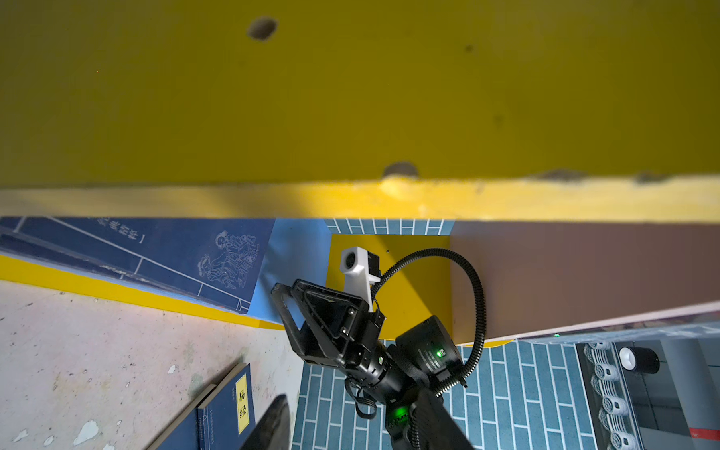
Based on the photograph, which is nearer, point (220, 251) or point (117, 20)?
point (117, 20)

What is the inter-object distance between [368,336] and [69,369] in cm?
27.9

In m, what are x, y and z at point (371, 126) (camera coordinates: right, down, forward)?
(0.002, -0.015, 0.047)

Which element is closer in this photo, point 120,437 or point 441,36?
point 441,36

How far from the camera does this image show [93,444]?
247mm

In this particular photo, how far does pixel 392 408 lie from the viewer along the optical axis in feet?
0.921

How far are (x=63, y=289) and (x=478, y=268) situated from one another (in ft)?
1.385

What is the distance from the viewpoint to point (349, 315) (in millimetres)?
249

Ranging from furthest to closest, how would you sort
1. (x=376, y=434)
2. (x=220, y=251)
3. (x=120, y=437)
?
(x=376, y=434), (x=120, y=437), (x=220, y=251)

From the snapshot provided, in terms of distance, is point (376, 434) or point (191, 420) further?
point (376, 434)

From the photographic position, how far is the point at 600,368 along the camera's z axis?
764mm

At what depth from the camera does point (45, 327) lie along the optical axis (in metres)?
0.220

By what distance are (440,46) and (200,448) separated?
520 mm

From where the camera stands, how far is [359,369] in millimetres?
234

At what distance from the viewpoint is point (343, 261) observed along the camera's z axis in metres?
0.327

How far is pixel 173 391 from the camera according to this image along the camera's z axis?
13.53 inches

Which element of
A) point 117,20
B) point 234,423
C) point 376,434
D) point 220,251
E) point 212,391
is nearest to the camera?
point 117,20

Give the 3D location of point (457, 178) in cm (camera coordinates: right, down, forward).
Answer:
(1.4, -0.6, 4.1)

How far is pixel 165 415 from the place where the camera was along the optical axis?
330 millimetres

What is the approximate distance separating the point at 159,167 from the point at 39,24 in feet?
0.204

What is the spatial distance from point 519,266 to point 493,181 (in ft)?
0.712

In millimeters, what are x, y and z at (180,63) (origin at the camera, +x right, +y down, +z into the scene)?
(-38, -32, 60)

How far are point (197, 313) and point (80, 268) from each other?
29.3 centimetres
